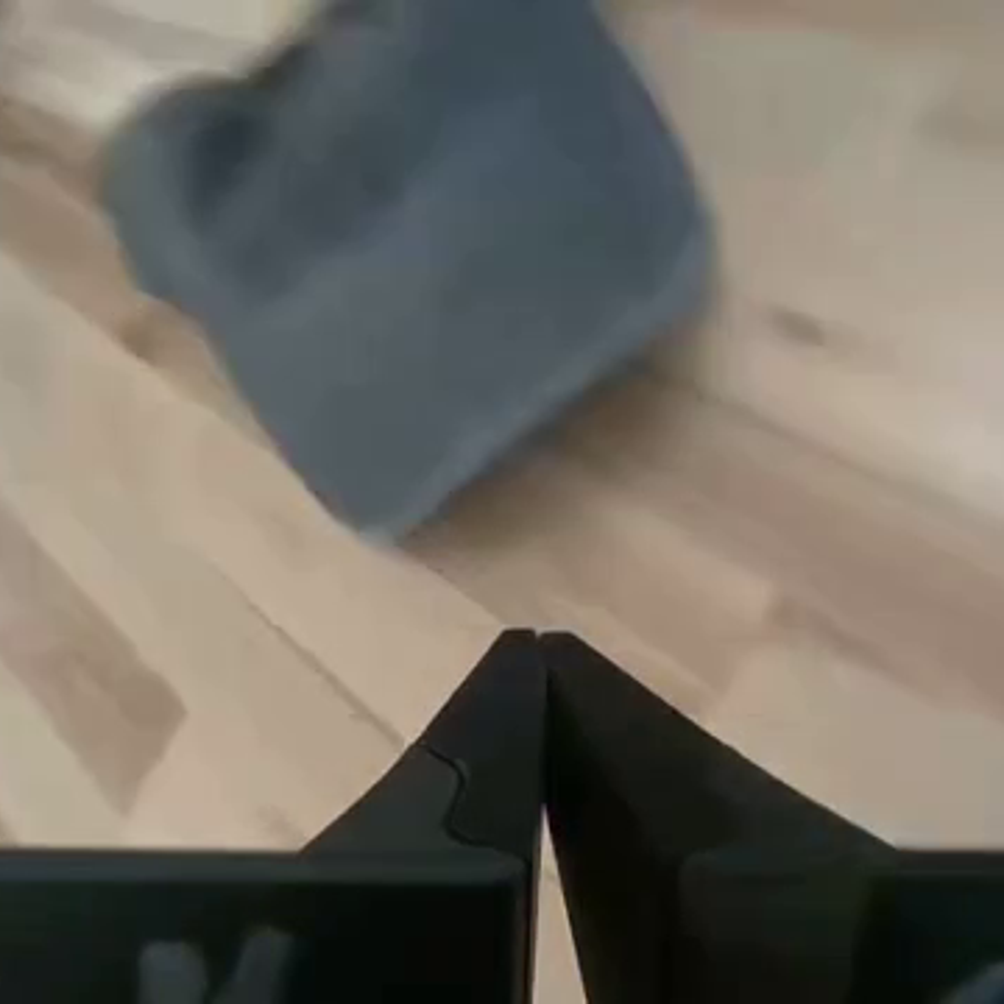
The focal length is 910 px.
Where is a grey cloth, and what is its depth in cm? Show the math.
Pixel: (408, 213)
Opposite edges: (224, 359), (621, 52)
Size in pixels = √((621 − 224)² + (359 − 52)²) = 502 px
Actual size ≈ 14.5 cm
Depth = focal length × actual size / size in pixels = 910 × 14.5 / 502 = 26.3 cm
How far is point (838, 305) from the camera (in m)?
0.219
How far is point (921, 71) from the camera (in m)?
0.220
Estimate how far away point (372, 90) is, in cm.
23.3
